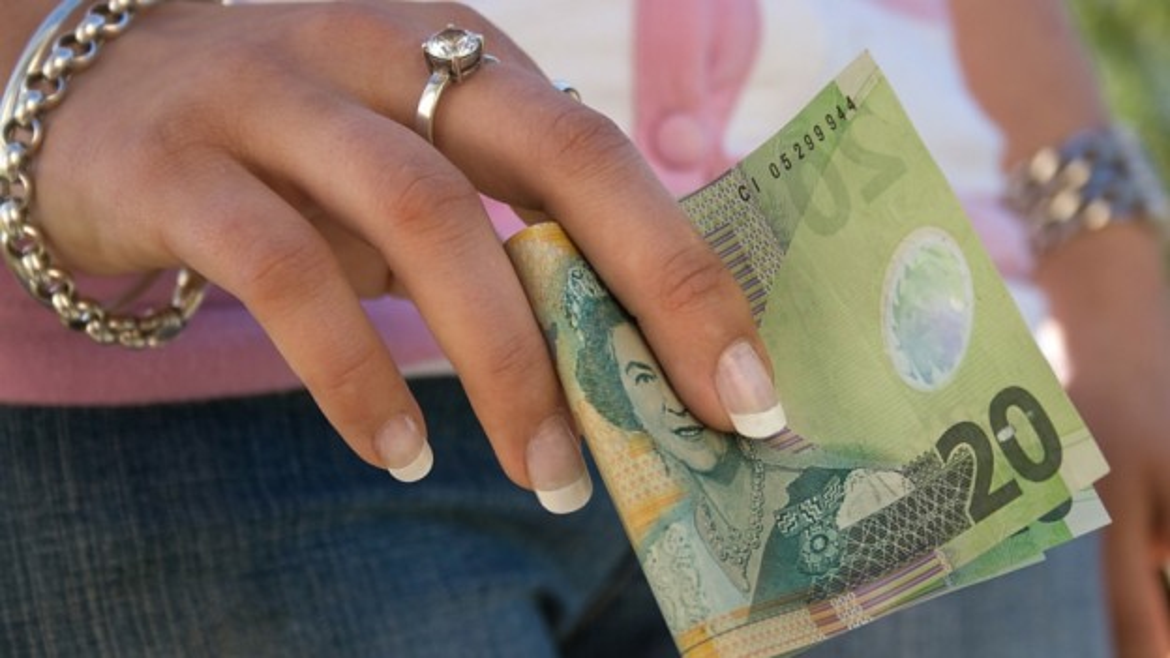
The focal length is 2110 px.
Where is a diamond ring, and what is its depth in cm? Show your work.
Location: (447, 70)
Opposite edges: (417, 132), (465, 30)
Apparent span = √((465 - 417)² + (132 - 30)²) = 113 px
True span ≈ 1.6 cm
Distance from the camera = focal length · true span / apparent span = 2110 · 1.6 / 113 = 29.9 cm
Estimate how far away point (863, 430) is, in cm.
31.8
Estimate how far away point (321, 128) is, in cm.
29.1
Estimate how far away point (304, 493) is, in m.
0.377
